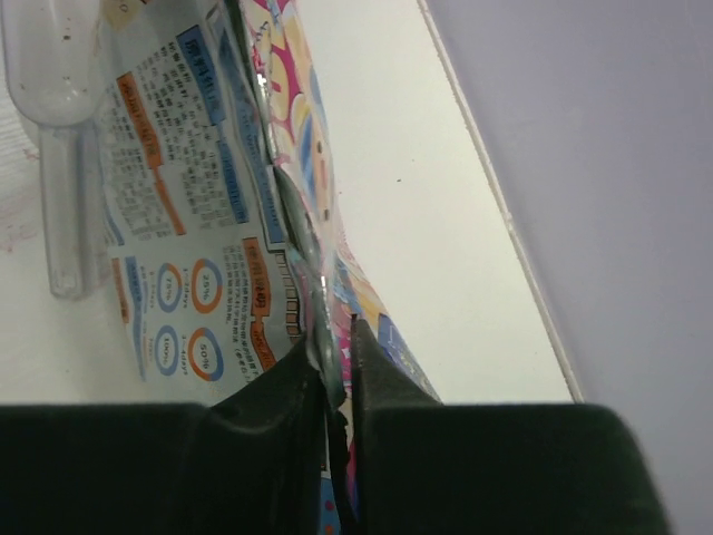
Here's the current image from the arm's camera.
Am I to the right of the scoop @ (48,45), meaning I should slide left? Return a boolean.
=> true
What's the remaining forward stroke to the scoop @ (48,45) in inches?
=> Looking down the gripper's axis, the fingertips are behind the scoop @ (48,45) by 9.5 inches.
